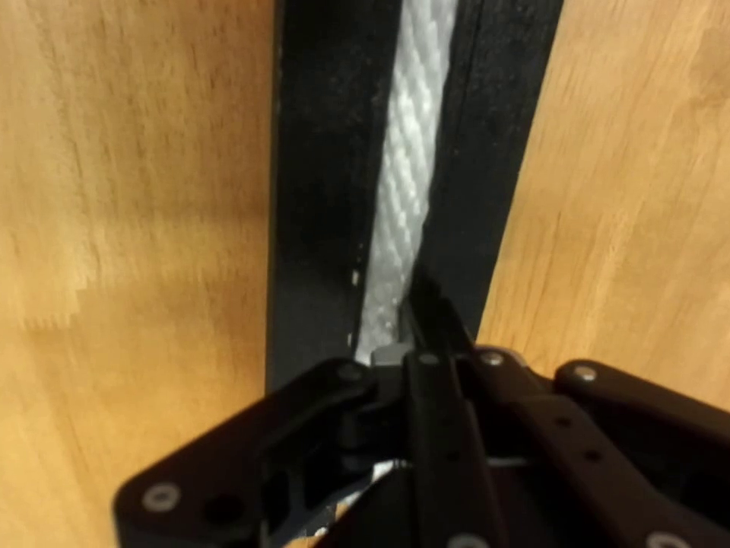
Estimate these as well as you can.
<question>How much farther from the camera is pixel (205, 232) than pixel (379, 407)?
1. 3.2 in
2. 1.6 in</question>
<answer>1</answer>
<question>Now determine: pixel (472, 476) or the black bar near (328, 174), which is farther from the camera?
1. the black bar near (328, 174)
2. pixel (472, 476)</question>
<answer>1</answer>
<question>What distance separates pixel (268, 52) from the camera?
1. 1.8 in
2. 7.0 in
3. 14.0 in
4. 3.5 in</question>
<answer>2</answer>
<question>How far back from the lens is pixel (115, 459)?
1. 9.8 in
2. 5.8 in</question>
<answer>1</answer>
